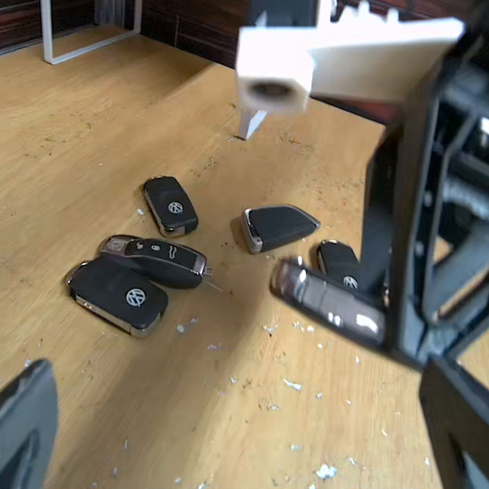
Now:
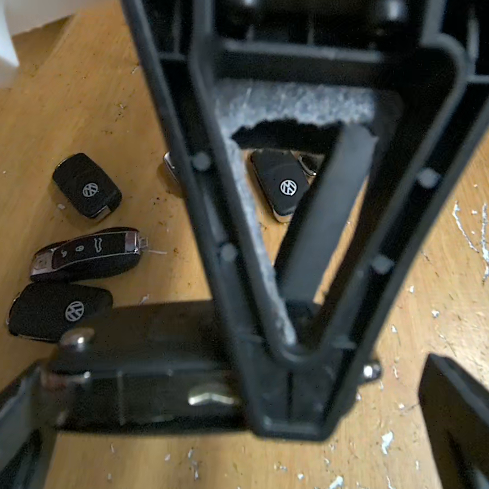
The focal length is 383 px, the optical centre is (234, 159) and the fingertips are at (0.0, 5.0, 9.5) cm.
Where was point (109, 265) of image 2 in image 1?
[175, 275]
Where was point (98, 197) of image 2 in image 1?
[180, 216]
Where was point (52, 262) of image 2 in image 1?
[125, 249]
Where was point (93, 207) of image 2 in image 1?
[173, 222]
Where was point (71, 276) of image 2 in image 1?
[138, 269]
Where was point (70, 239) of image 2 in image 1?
[145, 238]
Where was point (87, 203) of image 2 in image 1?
[168, 217]
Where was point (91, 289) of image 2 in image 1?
[153, 287]
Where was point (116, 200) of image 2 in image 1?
[192, 226]
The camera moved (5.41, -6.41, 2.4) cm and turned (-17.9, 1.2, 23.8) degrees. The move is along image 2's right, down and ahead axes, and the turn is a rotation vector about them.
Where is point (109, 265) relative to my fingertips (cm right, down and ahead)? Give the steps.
In image 1: (175, 275)
Lens distortion: small
With the camera's turn undone = (175, 275) rotated by (17.9, -1.2, -23.8) degrees = (196, 170)
Disparity in y = 170 - 265 = -95 px
Pixels from centre = 170 - 159 = 11 px
Depth = (focal length · move down - pixels from centre · move ahead) / disparity = (383 · (-6.41) - 11 · 2.4) / (-95) = (-2455.03 - 26.4) / (-95) = -2481.43 / (-95) = 26.1 cm
Right of the camera ≈ -8.5 cm
Down from the camera ≈ 6.8 cm
Offset = (right, down, depth) - fingertips = (-8.5, 6.8, 26.1) - (0.0, 5.0, 9.5) = (-8.5, 1.8, 16.6) cm
Between the fingers? no
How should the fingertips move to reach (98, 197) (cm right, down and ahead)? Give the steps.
In image 1: (180, 216)
Lens distortion: small
With the camera's turn undone = (180, 216) rotated by (17.9, -1.2, -23.8) degrees = (175, 118)
Disparity in y = 118 - 197 = -79 px
Pixels from centre = 118 - 159 = -41 px
Depth = (focal length · move down - pixels from centre · move ahead) / disparity = (383 · (-6.41) - (-41) · 2.4) / (-79) = (-2455.03 - (-98.4)) / (-79) = -2356.63 / (-79) = 29.8 cm
Right of the camera ≈ -10.6 cm
Down from the camera ≈ 2.8 cm
Offset = (right, down, depth) - fingertips = (-10.6, 2.8, 29.8) - (0.0, 5.0, 9.5) = (-10.6, -2.2, 20.3) cm
Between the fingers? no
